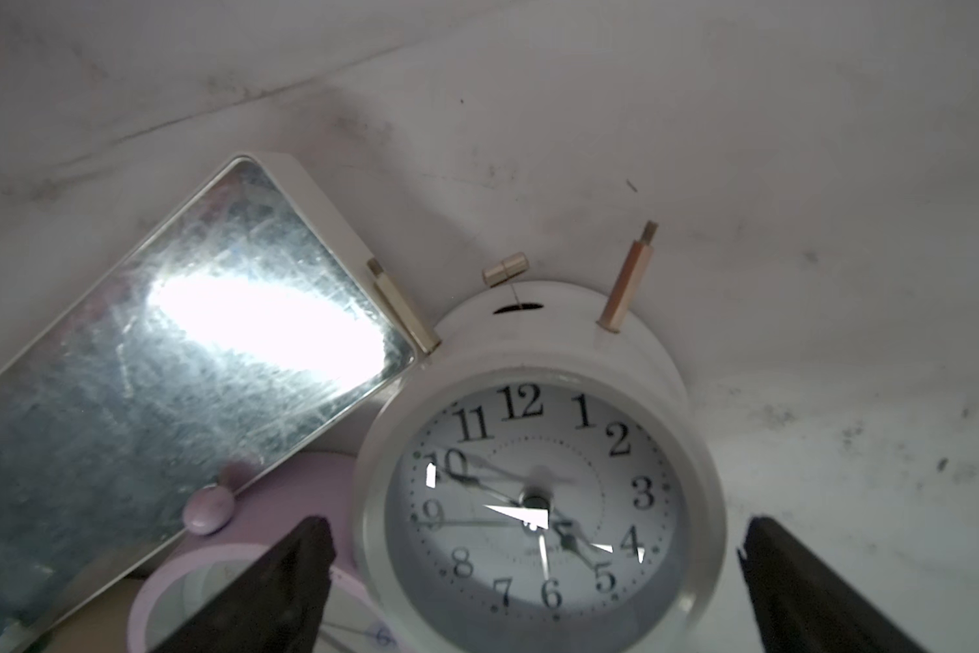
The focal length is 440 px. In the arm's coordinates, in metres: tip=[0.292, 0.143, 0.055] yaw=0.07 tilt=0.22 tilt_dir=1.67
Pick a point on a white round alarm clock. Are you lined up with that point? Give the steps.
White round alarm clock: pixel (539, 499)
Where the gripper would land: (538, 516)
Error right in the image: about 0.000 m
Error up in the image: about 0.005 m
Image right, in the arm's axes = (cos(yaw), sin(yaw)) = (cos(0.07), sin(0.07)) = (0.998, 0.070)
Image up, in the arm's axes = (-sin(yaw), cos(yaw)) = (-0.070, 0.998)
Move = error right * image right + error up * image up = 0.000 * (0.998, 0.070) + 0.005 * (-0.070, 0.998) = (0.000, 0.005) m
New position = tip + move = (0.292, 0.143) + (0.000, 0.005) = (0.292, 0.148) m
Length of the move = sqrt(0.000^2 + 0.005^2) = 0.005 m
Lined up (within 0.02 m)? 0.005 < 0.02, so yes
